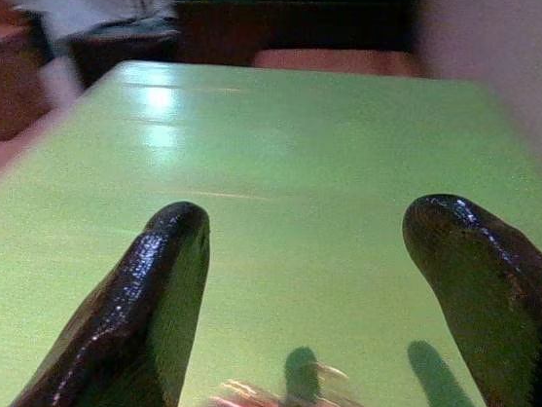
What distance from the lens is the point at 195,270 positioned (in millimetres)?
91

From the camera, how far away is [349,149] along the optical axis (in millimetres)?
371

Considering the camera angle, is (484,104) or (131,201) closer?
(131,201)

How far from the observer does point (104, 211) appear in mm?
302

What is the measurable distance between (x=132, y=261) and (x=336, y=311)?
175 millimetres

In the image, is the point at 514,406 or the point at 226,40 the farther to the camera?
the point at 226,40

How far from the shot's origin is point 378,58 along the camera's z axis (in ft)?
2.691

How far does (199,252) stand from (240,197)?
0.218 m

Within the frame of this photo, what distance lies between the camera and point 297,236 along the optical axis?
279 millimetres

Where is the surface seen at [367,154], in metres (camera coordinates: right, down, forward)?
(0.090, -0.046, 0.363)

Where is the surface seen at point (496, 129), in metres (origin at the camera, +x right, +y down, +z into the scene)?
(0.239, -0.079, 0.405)

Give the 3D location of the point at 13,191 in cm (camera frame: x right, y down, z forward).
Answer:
(-20.6, -1.0, 32.2)

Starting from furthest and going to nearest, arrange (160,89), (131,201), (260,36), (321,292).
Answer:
(260,36), (160,89), (131,201), (321,292)

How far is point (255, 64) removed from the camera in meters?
0.878

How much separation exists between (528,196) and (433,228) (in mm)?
285

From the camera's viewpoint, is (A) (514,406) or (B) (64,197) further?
(B) (64,197)

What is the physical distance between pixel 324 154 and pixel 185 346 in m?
0.299

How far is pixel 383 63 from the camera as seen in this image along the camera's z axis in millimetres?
810

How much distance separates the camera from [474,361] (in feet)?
0.261

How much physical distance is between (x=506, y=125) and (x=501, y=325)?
1.378 feet

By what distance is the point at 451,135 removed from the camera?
0.392 meters

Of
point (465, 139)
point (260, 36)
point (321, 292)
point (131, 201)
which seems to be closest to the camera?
point (321, 292)

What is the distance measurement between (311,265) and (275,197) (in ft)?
0.251
